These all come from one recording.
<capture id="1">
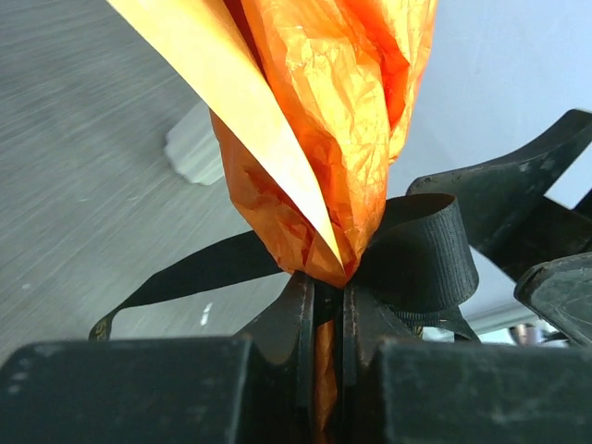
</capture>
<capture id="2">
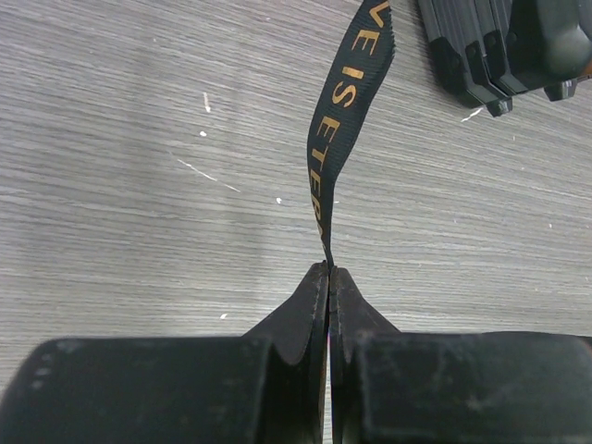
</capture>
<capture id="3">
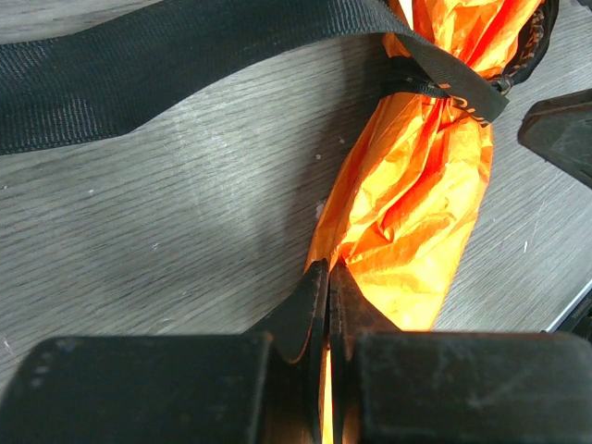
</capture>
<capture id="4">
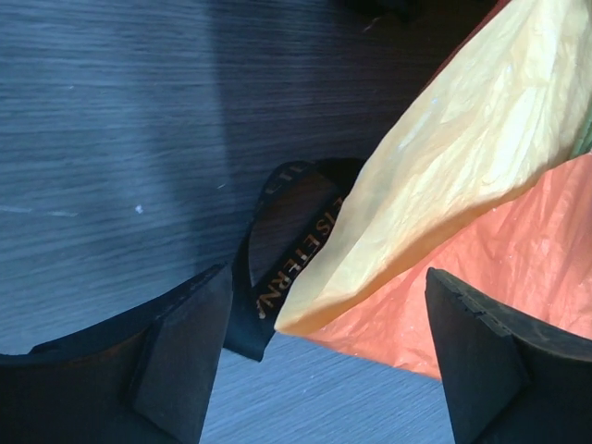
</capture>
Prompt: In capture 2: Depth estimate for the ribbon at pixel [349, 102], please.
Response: about 4.5 inches

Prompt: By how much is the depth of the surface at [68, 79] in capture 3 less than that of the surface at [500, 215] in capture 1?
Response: 4.5 inches

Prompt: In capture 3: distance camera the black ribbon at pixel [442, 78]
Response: about 5.1 inches

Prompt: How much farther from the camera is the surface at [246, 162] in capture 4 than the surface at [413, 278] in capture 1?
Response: 2.9 inches

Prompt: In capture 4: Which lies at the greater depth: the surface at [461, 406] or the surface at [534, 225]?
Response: the surface at [534, 225]

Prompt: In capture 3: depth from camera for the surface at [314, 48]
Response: about 5.5 inches

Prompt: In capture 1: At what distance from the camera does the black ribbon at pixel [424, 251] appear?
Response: about 4.7 inches

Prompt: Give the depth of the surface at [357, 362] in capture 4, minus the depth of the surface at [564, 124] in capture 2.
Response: -2.4 inches

